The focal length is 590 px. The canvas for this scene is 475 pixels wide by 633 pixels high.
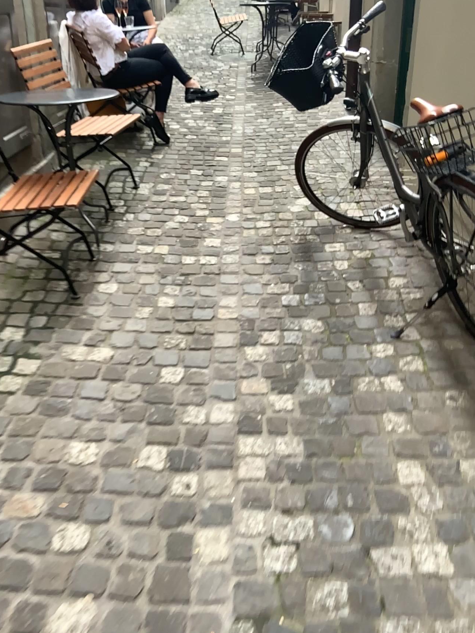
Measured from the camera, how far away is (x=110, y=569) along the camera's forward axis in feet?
5.12

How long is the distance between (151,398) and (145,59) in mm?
3307

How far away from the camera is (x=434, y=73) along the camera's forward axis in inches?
121

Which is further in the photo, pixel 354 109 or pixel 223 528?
pixel 354 109

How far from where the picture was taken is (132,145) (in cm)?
462

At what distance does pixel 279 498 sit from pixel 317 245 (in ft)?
5.56

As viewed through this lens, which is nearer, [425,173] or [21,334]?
[425,173]

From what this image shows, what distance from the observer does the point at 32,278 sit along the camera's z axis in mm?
2823

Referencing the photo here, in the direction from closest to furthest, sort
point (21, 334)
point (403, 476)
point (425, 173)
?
point (403, 476), point (425, 173), point (21, 334)

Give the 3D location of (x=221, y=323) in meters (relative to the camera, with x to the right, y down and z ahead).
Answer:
(-0.07, 0.03, 2.57)

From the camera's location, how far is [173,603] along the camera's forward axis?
1492mm

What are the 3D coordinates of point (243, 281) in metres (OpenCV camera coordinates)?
(0.03, -0.17, 2.87)

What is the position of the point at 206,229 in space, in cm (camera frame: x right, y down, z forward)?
(-17, -50, 339)

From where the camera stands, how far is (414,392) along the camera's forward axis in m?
2.14

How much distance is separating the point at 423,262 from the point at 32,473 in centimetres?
203

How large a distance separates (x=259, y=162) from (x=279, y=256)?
1532 mm

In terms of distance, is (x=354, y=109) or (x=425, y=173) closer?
(x=425, y=173)

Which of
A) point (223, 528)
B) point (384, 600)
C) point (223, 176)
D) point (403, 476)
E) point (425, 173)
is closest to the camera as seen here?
point (384, 600)

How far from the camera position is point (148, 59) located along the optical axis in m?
4.54

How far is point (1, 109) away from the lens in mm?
3232

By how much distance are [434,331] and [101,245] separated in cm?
175

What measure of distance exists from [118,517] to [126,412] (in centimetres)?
45

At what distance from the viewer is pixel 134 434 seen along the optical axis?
199 cm
